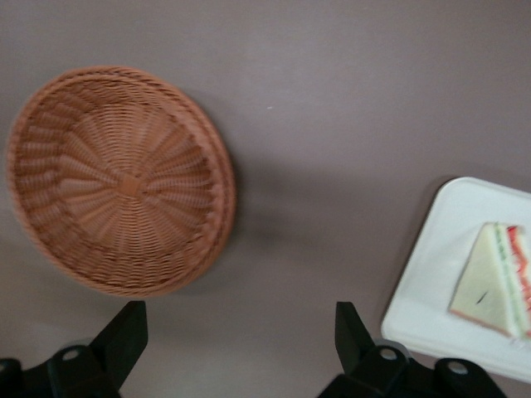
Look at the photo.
In this picture, how far from the camera is the tray at (431, 299)?
(1) 95.0 centimeters
(2) 46.5 centimeters
2
To get my fingers lined up with the tray at (431, 299), which way and how far do I move sideways?
(1) 25.2 centimeters to the right
(2) 25.2 centimeters to the left
1
